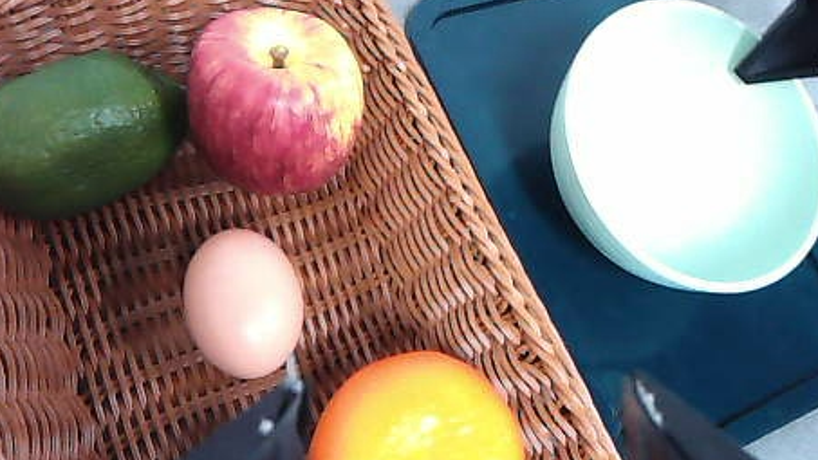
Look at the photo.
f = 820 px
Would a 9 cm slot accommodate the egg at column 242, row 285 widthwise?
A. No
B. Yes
B
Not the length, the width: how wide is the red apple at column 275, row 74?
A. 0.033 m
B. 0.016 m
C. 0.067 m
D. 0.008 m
C
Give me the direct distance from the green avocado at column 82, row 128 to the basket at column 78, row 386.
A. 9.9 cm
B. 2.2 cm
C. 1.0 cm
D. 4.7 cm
A
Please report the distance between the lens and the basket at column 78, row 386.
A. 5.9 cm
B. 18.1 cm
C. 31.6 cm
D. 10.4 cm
C
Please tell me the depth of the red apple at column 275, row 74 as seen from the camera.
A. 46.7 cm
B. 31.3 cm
B
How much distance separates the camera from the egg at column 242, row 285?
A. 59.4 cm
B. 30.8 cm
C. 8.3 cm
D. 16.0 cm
B
